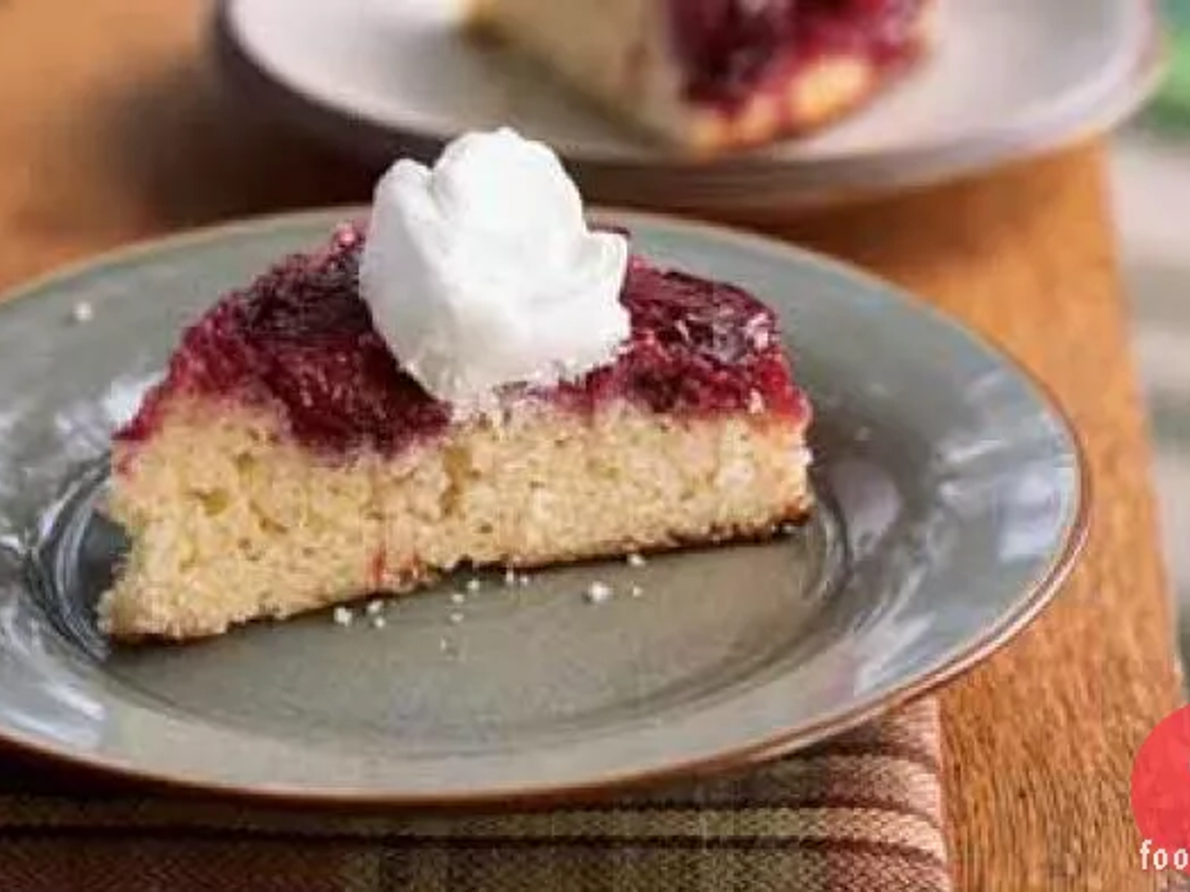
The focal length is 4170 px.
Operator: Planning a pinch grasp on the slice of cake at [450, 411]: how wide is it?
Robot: 6.5 cm
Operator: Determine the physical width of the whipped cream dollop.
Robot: 4.5 cm
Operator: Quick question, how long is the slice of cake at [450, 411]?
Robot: 10.8 cm
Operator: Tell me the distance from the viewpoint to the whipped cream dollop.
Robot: 65.7 cm
